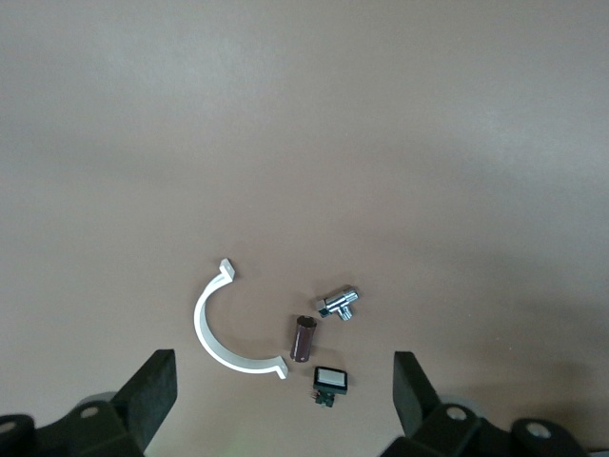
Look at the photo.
Along the gripper's axis, how far is the white curved clip ahead of the jaws (cm)? Answer: To be level with the white curved clip, the gripper must still advance 37.6 cm.
L/R offset to the white curved clip from the tips (cm)? Answer: The side-to-side move that centers the gripper on the white curved clip is 8.3 cm to the left.
